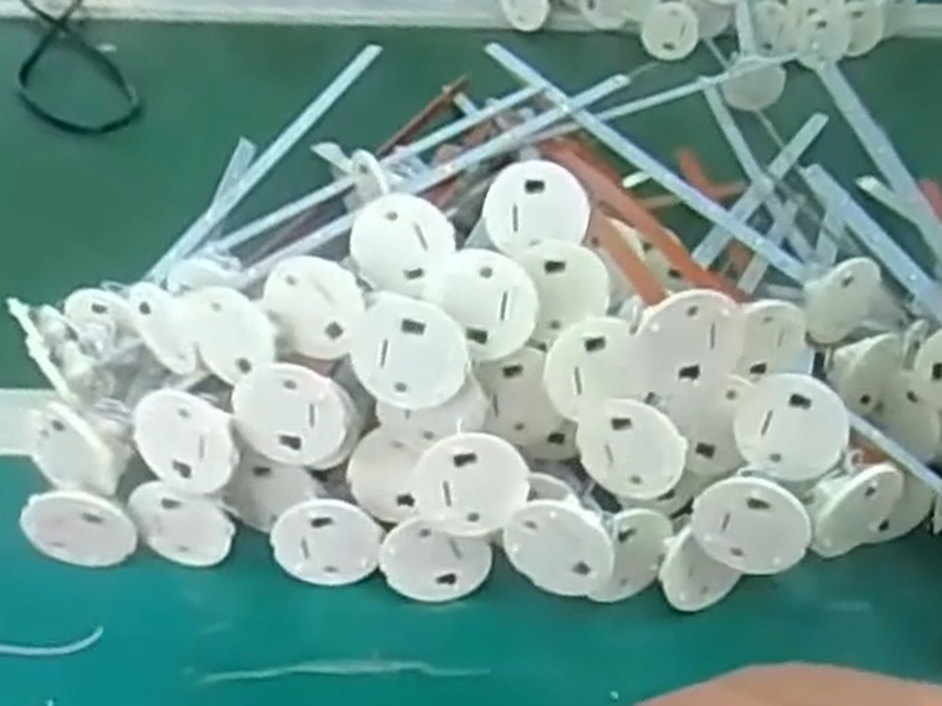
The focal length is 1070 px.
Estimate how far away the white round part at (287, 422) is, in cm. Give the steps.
Endpoints: (233, 415), (358, 415)
True size ≈ 4.3 cm
Size in the image = 358 - 233 = 125 px
Distance = focal length * true size / size in the image = 1070 * 4.3 / 125 = 36.8 cm
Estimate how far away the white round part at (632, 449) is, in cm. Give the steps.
Endpoints: (576, 444), (687, 444)
True size ≈ 3.9 cm
Size in the image = 687 - 576 = 111 px
Distance = focal length * true size / size in the image = 1070 * 3.9 / 111 = 37.6 cm
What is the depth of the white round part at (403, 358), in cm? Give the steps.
Endpoints: (349, 352), (469, 353)
True size ≈ 4.0 cm
Size in the image = sqrt((469 - 349)^2 + (353 - 352)^2) = 120 px
Distance = focal length * true size / size in the image = 1070 * 4.0 / 120 = 35.7 cm
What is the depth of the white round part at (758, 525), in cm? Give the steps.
Endpoints: (689, 525), (811, 525)
True size ≈ 4.1 cm
Size in the image = 811 - 689 = 122 px
Distance = focal length * true size / size in the image = 1070 * 4.1 / 122 = 36.0 cm
